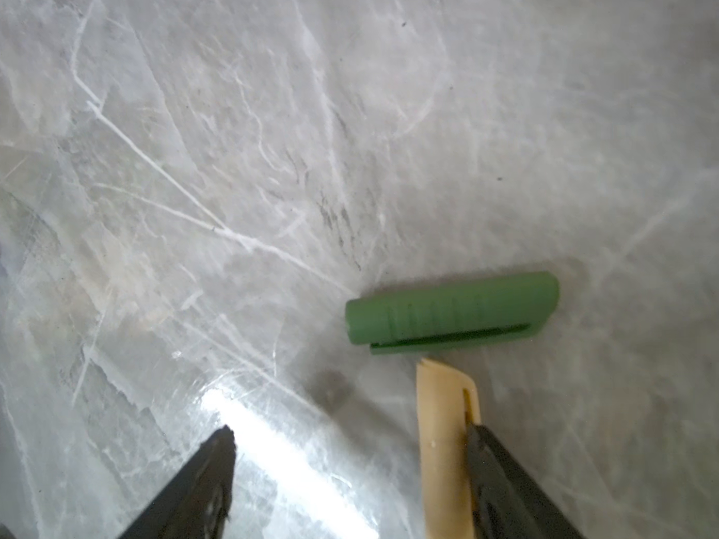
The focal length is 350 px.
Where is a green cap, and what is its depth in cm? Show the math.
Pixel: (450, 311)
Edge pixels: (347, 330), (559, 298)
Apparent size = sqrt((559 - 347)^2 + (330 - 298)^2) = 214 px
Real size ≈ 5.8 cm
Depth = focal length * real size / apparent size = 350 * 5.8 / 214 = 9.5 cm
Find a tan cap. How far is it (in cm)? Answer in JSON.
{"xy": [445, 440], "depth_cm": 9.6}
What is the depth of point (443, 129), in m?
0.109
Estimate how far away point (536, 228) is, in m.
0.101
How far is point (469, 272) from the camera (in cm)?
10.5
